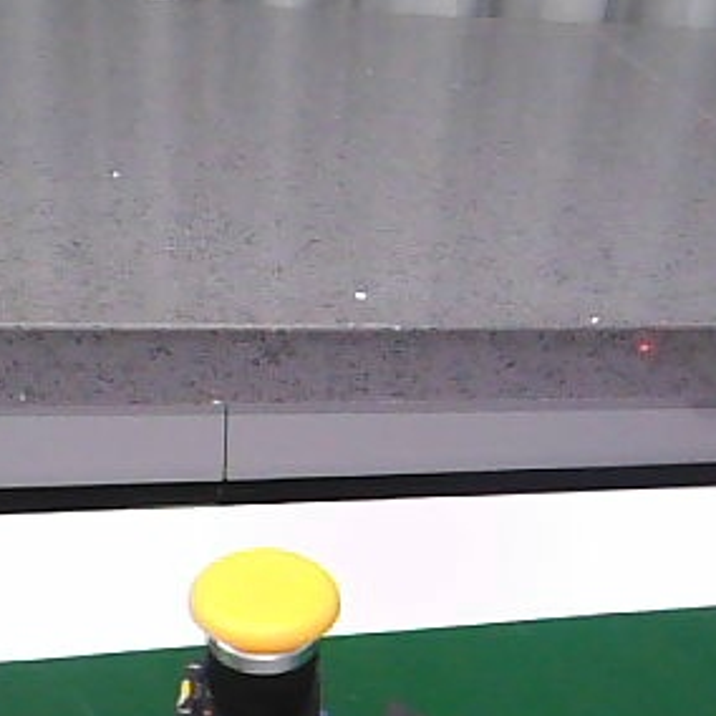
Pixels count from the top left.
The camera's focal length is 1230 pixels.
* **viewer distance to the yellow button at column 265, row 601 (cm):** 30.4
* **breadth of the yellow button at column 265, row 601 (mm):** 37
